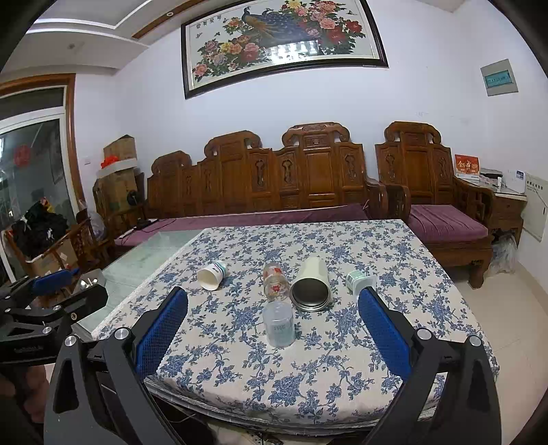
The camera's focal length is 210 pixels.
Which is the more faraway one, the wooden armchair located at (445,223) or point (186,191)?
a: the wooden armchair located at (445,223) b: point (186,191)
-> b: point (186,191)
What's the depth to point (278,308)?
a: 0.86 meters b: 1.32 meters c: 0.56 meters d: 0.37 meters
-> d: 0.37 meters
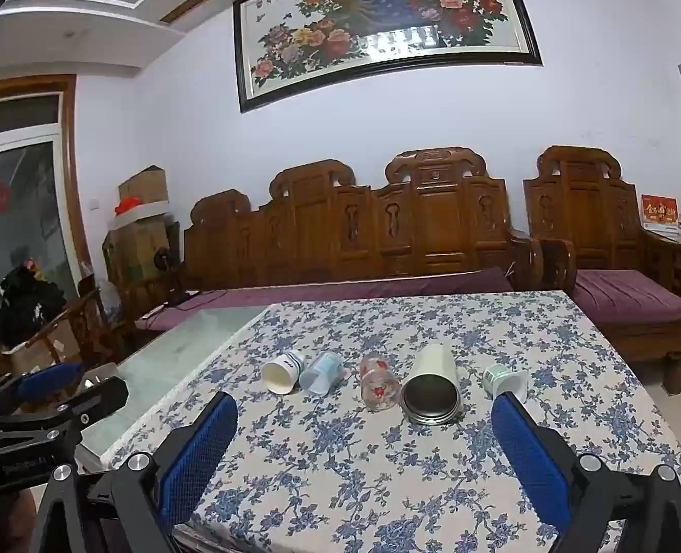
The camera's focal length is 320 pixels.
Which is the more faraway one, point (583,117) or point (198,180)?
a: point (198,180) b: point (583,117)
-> a: point (198,180)
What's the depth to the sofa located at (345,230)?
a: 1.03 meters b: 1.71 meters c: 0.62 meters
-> b: 1.71 meters
